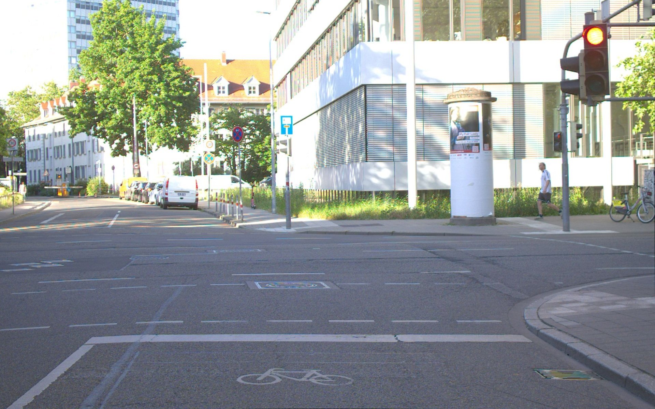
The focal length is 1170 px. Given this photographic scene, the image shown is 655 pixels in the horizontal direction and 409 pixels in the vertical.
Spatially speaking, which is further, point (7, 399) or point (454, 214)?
point (454, 214)

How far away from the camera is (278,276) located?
60.4 feet

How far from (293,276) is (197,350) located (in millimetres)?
7724

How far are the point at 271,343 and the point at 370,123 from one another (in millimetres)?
37638

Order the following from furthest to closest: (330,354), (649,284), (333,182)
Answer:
(333,182), (649,284), (330,354)

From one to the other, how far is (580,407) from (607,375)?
151 cm

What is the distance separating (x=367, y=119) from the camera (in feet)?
162

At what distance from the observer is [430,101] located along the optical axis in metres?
47.3

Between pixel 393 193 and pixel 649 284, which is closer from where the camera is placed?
pixel 649 284

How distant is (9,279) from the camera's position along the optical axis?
1896 centimetres

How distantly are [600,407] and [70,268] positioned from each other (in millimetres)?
14193

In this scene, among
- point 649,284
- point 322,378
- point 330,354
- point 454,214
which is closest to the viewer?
point 322,378

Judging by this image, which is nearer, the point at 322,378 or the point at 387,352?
the point at 322,378

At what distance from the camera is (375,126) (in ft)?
156

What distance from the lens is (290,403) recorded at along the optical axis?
8.17 meters

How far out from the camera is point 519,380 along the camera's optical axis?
932 centimetres

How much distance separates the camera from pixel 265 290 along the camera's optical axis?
52.7ft

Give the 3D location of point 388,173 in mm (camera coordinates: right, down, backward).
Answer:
(2538, -1054, -47012)

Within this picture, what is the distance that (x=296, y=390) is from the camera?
8.83 m

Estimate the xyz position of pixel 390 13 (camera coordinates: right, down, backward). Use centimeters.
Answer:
(289, -827, -5194)

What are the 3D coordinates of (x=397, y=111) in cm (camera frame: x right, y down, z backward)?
(291, -354, -4712)

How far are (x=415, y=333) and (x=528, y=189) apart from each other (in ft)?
97.5

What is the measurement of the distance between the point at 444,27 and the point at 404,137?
726cm
